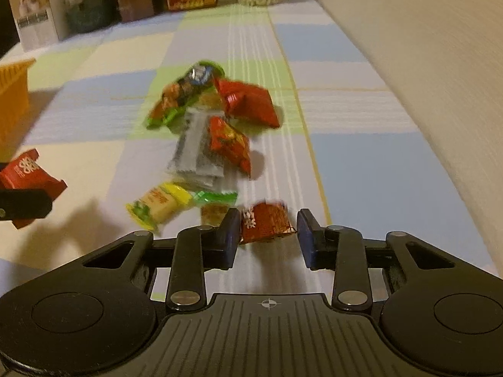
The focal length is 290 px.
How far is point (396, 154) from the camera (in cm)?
23.9
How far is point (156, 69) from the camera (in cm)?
36.2
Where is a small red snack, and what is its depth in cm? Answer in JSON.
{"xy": [266, 221], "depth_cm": 17.6}
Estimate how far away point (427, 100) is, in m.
0.250
